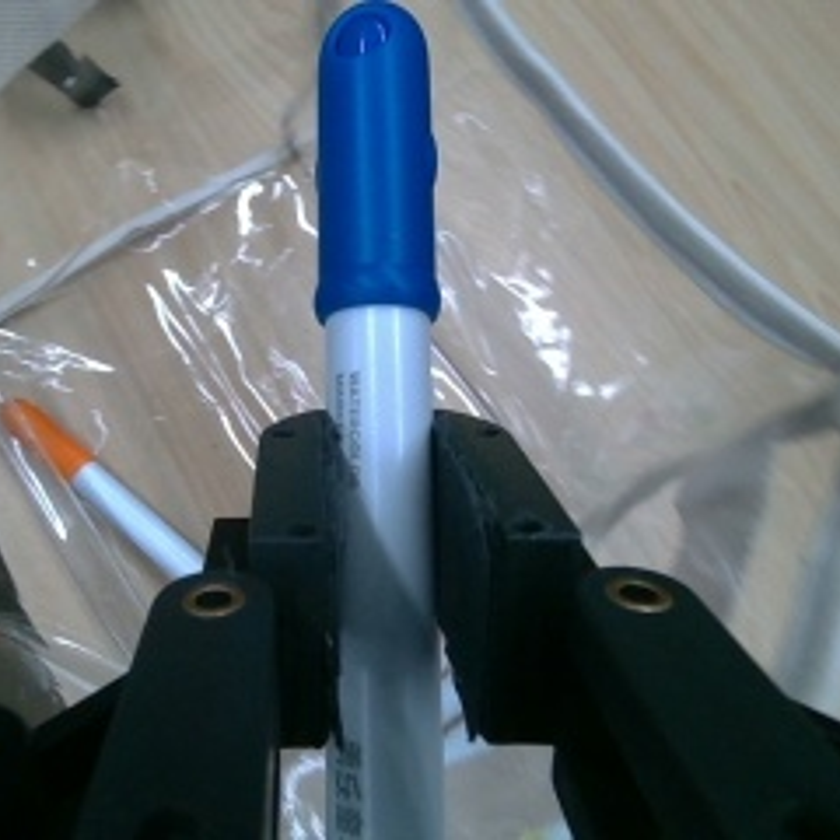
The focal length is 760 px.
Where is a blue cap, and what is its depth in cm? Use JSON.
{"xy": [376, 159], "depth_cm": 12.5}
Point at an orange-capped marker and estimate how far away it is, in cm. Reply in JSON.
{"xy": [82, 477], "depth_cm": 31.7}
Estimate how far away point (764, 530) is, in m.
0.349
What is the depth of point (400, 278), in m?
0.117
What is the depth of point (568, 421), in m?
0.358
